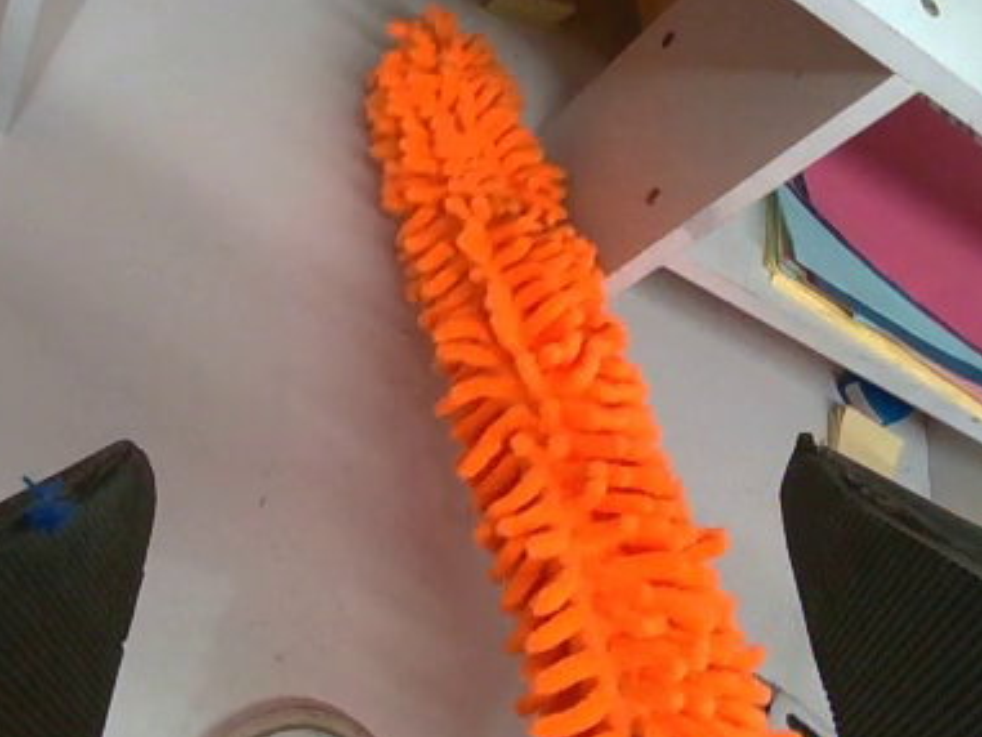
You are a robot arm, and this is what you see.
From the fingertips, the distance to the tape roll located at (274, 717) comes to 258 mm.
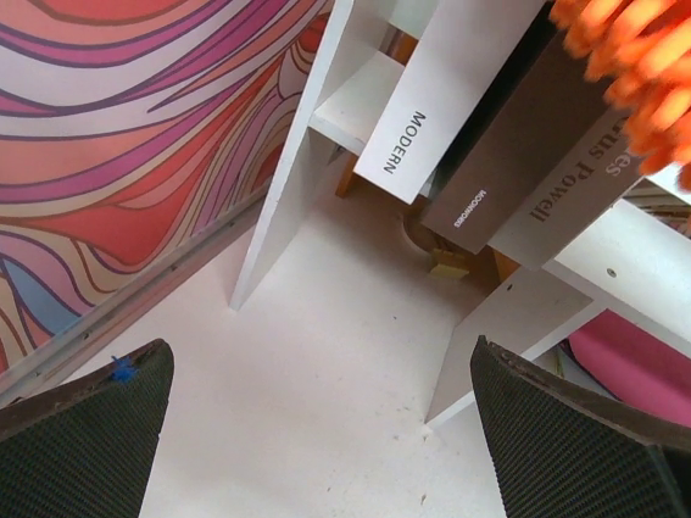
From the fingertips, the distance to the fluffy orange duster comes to 130 mm.
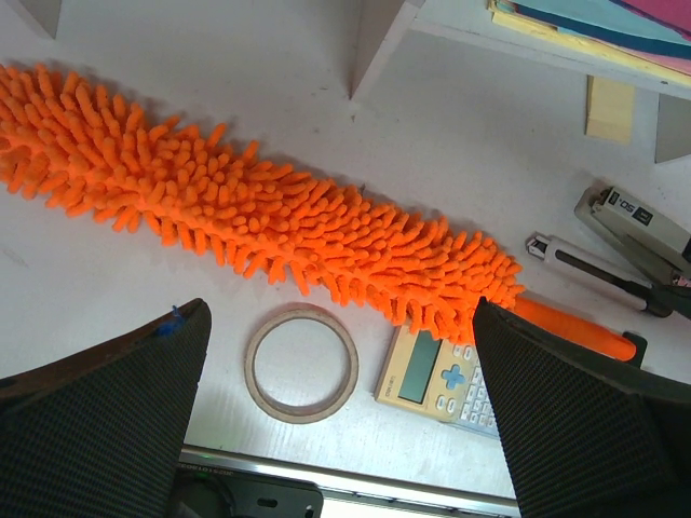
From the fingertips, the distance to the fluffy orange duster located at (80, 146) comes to 250 mm.
